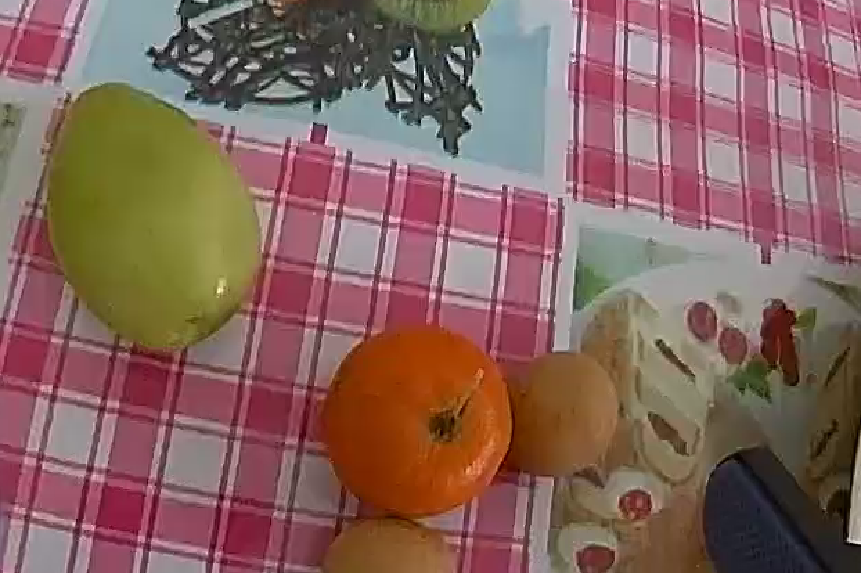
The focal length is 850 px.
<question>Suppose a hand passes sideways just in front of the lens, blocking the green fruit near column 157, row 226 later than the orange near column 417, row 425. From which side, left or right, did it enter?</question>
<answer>Right.</answer>
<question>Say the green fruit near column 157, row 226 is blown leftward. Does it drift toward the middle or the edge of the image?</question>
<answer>The edge.</answer>
